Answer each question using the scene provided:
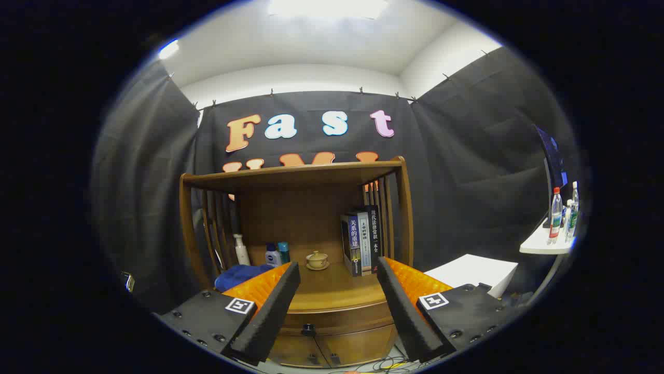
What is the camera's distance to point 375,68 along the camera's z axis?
5.230 ft

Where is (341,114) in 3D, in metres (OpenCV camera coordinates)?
(0.036, -0.692, 1.163)

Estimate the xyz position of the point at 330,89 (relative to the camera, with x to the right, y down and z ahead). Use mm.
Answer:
(-61, -1185, 1383)

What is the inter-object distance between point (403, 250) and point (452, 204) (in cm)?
97.1

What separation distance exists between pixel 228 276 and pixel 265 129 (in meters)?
1.092

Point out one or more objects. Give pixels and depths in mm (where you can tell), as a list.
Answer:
- drawer (337, 320): 314 mm
- cables (378, 366)

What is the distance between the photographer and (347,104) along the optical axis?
47.15 inches

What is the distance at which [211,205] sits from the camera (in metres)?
0.435

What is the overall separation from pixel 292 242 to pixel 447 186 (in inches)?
45.06

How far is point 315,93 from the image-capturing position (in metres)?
1.182

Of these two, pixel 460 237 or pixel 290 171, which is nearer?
pixel 290 171

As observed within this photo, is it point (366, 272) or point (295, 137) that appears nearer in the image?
point (366, 272)

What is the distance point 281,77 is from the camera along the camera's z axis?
1.325m

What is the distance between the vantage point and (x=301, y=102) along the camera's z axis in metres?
1.148

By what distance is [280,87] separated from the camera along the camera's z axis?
129.6 cm

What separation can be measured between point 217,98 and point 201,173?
100.6 centimetres

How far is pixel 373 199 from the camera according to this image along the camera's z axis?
1.916 feet
